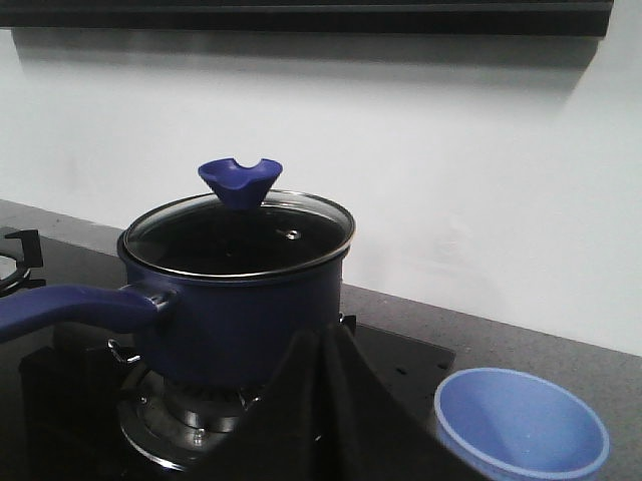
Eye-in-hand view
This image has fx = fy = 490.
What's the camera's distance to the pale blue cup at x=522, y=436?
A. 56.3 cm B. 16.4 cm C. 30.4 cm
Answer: C. 30.4 cm
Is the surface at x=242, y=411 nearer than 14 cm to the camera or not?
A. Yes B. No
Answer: B. No
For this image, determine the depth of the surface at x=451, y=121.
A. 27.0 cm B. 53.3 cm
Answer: B. 53.3 cm
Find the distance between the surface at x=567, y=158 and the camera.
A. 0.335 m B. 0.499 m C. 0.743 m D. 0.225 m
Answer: B. 0.499 m
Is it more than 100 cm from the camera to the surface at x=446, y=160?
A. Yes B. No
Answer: B. No
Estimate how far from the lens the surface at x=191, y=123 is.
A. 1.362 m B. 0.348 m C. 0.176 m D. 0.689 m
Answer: D. 0.689 m
